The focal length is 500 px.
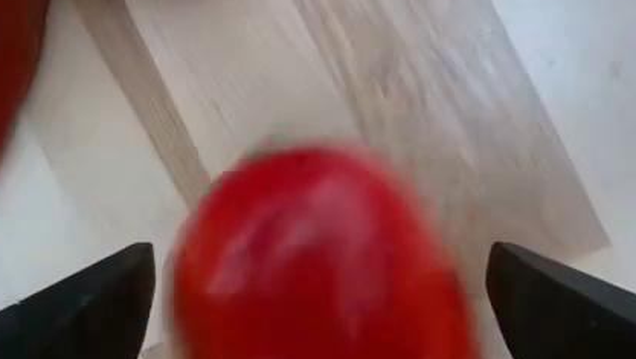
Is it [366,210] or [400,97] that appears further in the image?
[400,97]

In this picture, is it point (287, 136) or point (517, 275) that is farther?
point (287, 136)

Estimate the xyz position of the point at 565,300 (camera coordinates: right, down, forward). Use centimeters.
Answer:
(4.0, 2.0, 8.5)

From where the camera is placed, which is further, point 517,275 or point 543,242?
point 543,242

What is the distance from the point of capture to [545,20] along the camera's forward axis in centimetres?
13.0

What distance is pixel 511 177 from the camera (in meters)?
0.132

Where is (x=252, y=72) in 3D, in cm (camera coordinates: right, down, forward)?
(-1.8, -2.9, 13.5)

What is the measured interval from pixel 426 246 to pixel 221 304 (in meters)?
0.047

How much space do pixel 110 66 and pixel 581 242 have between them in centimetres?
13.4

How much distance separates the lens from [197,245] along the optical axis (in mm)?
109

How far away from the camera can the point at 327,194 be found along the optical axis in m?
0.107

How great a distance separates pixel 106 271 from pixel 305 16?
3.31 inches

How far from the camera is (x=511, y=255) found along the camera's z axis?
0.101m

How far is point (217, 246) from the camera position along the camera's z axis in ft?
0.351

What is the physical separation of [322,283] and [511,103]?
2.71 inches

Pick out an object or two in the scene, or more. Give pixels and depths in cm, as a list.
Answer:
- red-orange mango [316,303]: 10.3 cm

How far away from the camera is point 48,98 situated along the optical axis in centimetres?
13.8

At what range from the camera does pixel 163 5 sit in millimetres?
136
